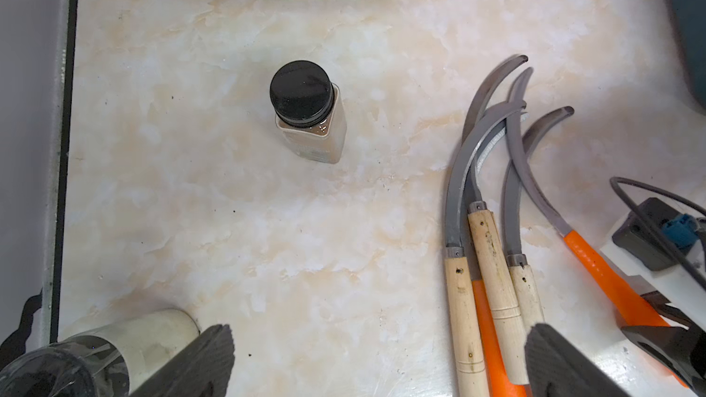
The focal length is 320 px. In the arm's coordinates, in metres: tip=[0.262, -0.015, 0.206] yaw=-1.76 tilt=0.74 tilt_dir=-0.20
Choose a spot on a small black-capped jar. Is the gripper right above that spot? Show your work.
Small black-capped jar: pixel (306, 111)
Going straight down, the gripper lands at: (373, 287)
Gap right in the image ~ -0.044 m
Gap up in the image ~ 0.112 m
Image right, in the arm's axes = (cos(yaw), sin(yaw)) = (cos(-1.76), sin(-1.76)) = (-0.188, -0.982)
Image up, in the arm's axes = (-sin(yaw), cos(yaw)) = (0.982, -0.188)
Move = gap right * image right + gap up * image up = -0.044 * (-0.188, -0.982) + 0.112 * (0.982, -0.188) = (0.118, 0.022) m
New position = tip + move = (0.262, -0.015) + (0.118, 0.022) = (0.380, 0.007) m
Distance to move = sqrt(0.118**2 + 0.022**2) = 0.120 m
Lined up (within 0.02 m)? 0.120 >= 0.02, so no
